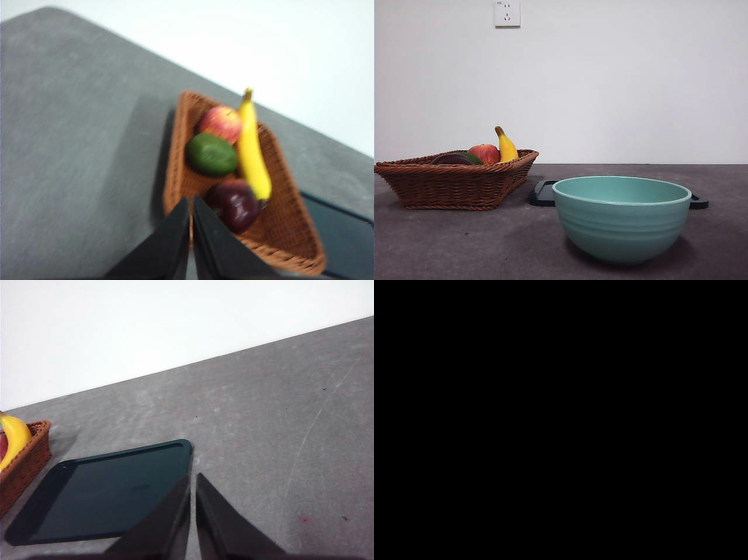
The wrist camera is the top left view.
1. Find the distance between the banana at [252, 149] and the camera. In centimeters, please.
The banana at [252, 149] has a depth from the camera of 42.9cm.
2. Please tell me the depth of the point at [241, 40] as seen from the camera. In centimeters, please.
The depth of the point at [241, 40] is 69.9cm.
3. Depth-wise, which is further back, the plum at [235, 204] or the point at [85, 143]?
Of the plum at [235, 204] and the point at [85, 143], the more distant from the viewpoint is the point at [85, 143].
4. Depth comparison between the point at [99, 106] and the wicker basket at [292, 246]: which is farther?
Of the point at [99, 106] and the wicker basket at [292, 246], the more distant from the viewpoint is the point at [99, 106].
